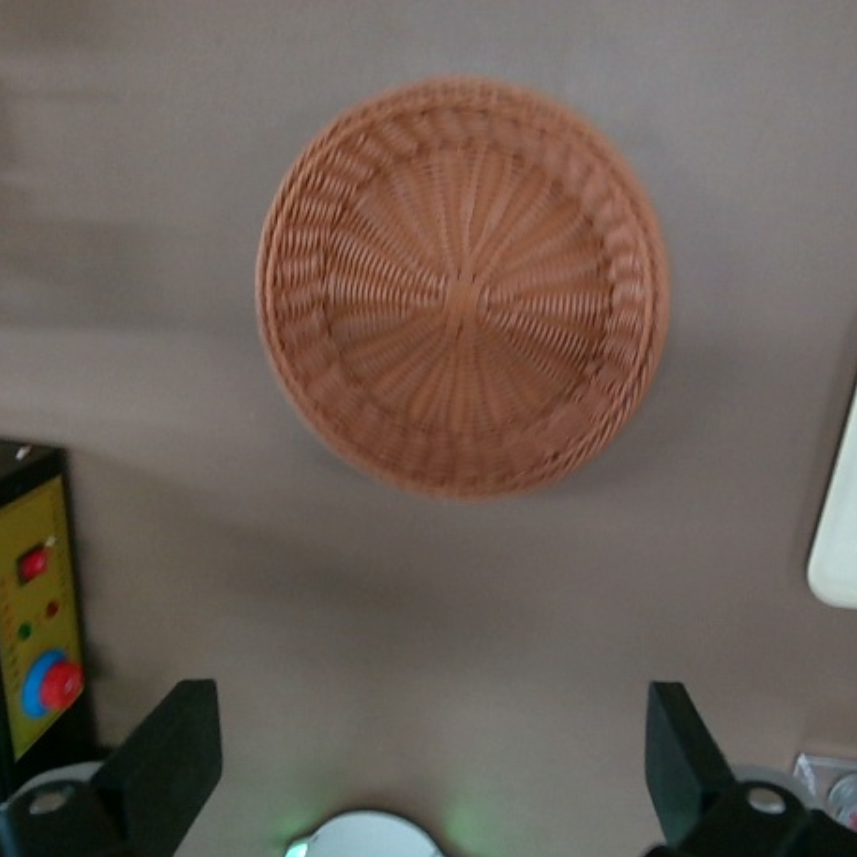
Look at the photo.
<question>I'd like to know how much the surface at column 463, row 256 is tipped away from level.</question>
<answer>1°</answer>
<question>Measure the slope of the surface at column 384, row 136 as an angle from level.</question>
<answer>55°</answer>
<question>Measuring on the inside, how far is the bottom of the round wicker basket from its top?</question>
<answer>4.7cm</answer>
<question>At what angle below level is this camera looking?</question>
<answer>70°</answer>
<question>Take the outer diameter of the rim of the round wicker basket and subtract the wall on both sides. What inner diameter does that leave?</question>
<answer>27.6cm</answer>
